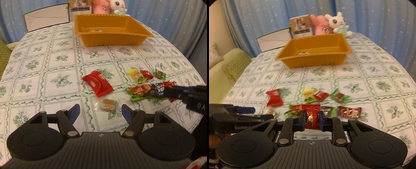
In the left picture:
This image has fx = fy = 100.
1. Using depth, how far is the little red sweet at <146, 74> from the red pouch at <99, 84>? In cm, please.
12 cm
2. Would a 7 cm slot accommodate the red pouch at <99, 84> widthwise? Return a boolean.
True
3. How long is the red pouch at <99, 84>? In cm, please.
5 cm
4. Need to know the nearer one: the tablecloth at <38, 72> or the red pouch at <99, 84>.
The red pouch
